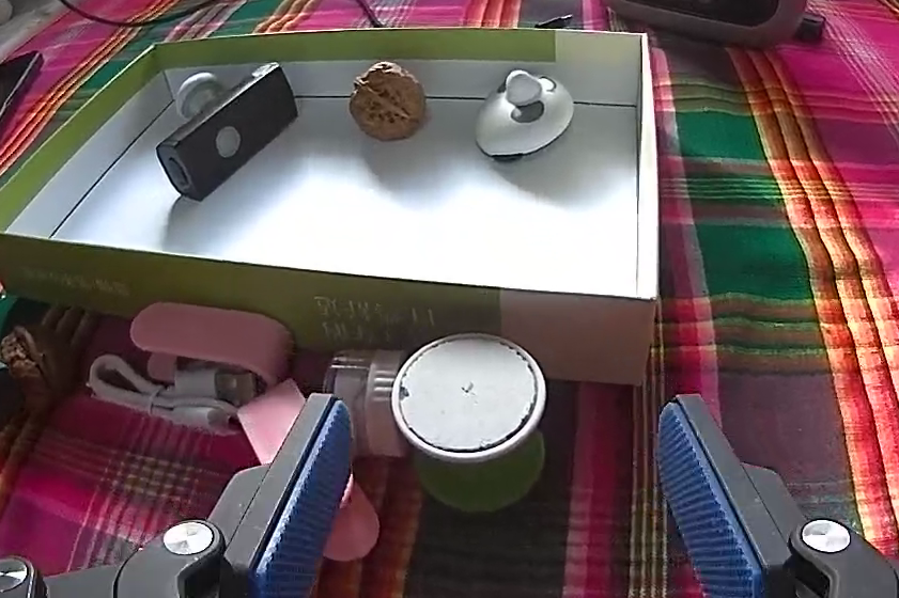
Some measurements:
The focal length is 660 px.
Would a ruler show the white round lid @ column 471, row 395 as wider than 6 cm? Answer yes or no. no
